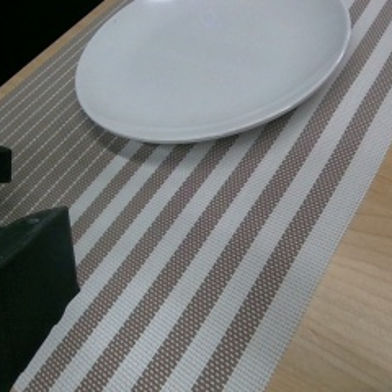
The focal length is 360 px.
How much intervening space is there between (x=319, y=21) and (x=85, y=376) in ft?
0.853

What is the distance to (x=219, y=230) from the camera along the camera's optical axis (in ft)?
0.613

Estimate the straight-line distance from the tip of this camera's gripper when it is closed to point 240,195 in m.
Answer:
0.085

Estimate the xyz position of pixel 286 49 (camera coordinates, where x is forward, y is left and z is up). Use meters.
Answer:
(0.252, -0.066, 0.106)

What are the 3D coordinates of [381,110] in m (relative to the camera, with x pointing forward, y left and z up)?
(0.203, -0.110, 0.051)

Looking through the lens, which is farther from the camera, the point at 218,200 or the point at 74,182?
the point at 74,182

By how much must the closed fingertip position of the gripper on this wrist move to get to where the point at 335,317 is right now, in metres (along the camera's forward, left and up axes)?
(0.037, -0.044, -0.046)

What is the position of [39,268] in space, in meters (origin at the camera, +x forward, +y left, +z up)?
(0.076, 0.032, -0.015)

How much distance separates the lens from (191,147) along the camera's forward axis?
225mm

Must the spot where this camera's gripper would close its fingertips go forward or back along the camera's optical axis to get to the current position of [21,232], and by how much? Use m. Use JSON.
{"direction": "back", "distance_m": 0.037}

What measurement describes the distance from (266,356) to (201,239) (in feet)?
0.216

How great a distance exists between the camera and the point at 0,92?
1.066 feet

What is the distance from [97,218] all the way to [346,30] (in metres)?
0.198

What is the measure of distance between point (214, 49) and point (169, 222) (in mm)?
154

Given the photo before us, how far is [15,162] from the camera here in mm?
263

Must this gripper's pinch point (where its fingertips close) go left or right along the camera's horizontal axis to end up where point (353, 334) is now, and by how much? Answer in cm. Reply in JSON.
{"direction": "right", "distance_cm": 5.0}

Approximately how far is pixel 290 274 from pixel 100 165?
5.59 inches

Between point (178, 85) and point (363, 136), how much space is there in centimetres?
13.5

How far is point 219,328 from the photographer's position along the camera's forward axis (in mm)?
159

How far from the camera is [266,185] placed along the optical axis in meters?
0.195

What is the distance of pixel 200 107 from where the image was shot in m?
0.244

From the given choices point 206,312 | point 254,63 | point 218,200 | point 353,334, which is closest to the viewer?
point 353,334

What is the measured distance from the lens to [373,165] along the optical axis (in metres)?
0.184

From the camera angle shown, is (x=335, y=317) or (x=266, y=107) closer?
(x=335, y=317)

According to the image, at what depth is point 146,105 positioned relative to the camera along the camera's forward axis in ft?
0.838

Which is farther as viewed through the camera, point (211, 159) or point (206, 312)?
point (211, 159)

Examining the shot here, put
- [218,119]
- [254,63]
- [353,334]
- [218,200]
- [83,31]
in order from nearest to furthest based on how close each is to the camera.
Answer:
[353,334] → [218,200] → [218,119] → [254,63] → [83,31]
